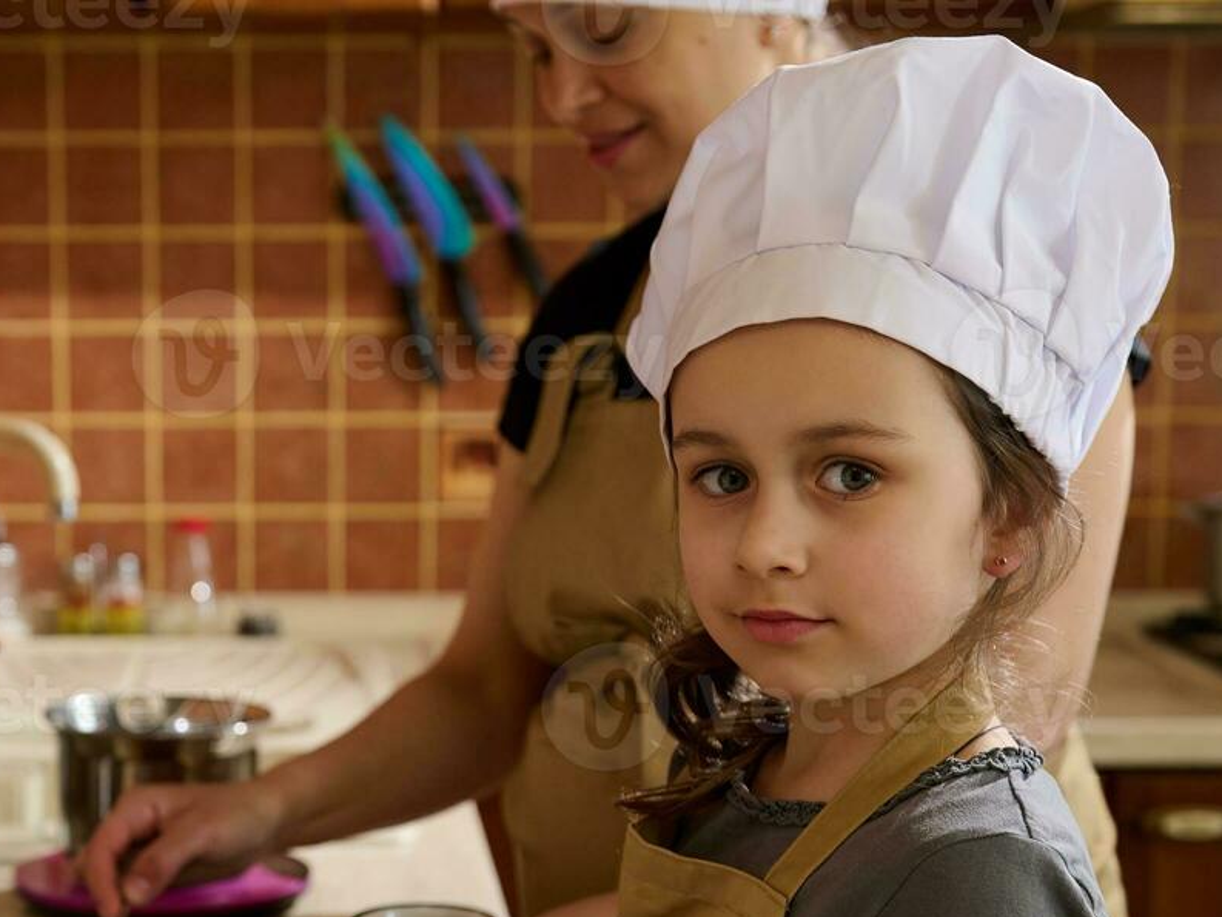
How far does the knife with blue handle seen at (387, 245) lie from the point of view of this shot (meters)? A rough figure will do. 3.5
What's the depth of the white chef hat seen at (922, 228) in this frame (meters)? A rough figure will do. 1.5
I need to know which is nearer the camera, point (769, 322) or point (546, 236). point (769, 322)
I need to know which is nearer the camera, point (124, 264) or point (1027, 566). point (1027, 566)
